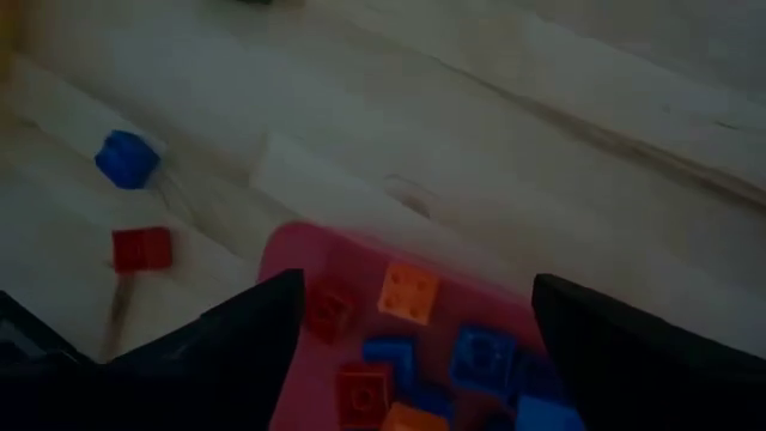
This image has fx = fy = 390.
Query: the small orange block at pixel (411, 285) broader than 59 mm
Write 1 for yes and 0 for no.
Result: 0
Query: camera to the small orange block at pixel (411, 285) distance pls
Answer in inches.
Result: 9.2 in
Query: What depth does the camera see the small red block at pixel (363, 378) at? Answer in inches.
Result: 8.9 in
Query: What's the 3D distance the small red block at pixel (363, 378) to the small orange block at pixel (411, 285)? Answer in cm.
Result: 6.0 cm
